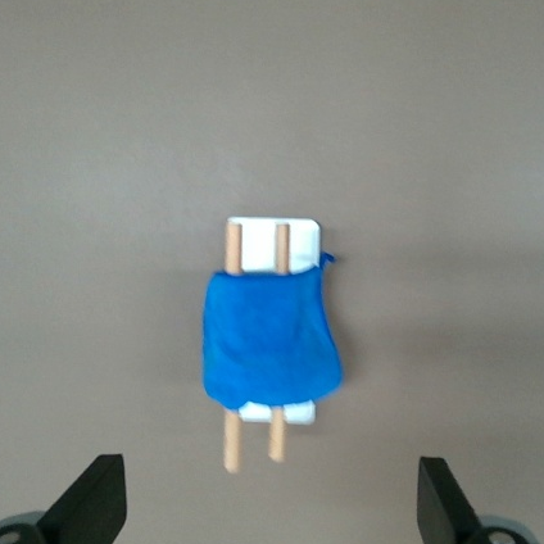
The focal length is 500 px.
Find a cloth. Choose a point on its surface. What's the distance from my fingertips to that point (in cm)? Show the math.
Where the fingertips would meet: at (271, 487), depth ≈ 16.4 cm
Cloth: at (268, 348), depth ≈ 47.3 cm
Ahead = object depth - fingertip depth = 47.3 - 16.4 = 30.9 cm
Right of the fingertips ≈ -2.2 cm
Down from the fingertips ≈ -1.6 cm
Total distance = √(ahead² + right² + down²) = √(30.9² + (-2.2)² + (-1.6)²) = 31.0 cm
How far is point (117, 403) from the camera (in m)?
0.621
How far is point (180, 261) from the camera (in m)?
0.588
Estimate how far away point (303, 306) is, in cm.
49.7
